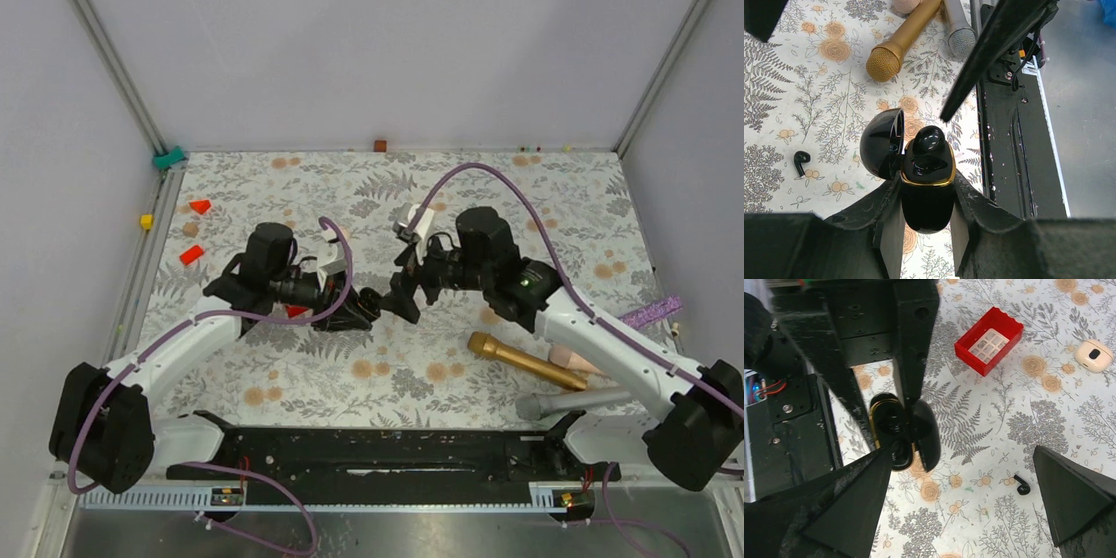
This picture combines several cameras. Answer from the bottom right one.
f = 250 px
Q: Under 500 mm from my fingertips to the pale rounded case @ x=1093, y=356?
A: yes
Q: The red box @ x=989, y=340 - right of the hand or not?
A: yes
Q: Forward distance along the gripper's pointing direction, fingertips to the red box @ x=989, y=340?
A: 0.297 m
